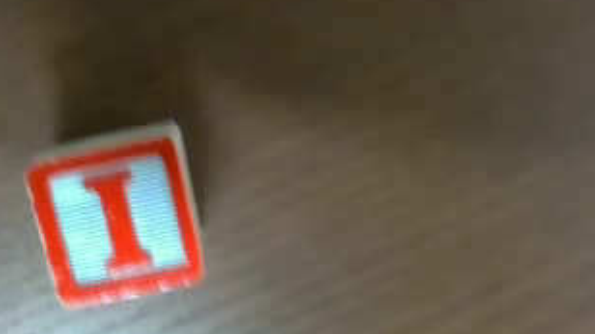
Operator: Estimate the distance that separates the surface at (491, 114) and the surface at (570, 143). In m, please.
Robot: 0.021 meters
Operator: does the camera sit more than 0.3 meters from the surface at (147, 45)
Robot: no
Operator: Figure out whether the surface at (491, 114) or the surface at (113, 151) is nearer the camera.
Robot: the surface at (113, 151)
Operator: Give me the range from the camera to the surface at (255, 155). In m, please.
Robot: 0.147 meters
Operator: depth of the surface at (279, 315)
In m, please.
Robot: 0.153 meters
Operator: What is the Euclidean distance between the surface at (255, 155) and the surface at (109, 85)? In m, please.
Robot: 0.037 meters
Operator: What is the depth value of the surface at (109, 85)? In m, please.
Robot: 0.139 meters
Operator: How far does the camera sit from the surface at (570, 143)? In m, please.
Robot: 0.160 meters
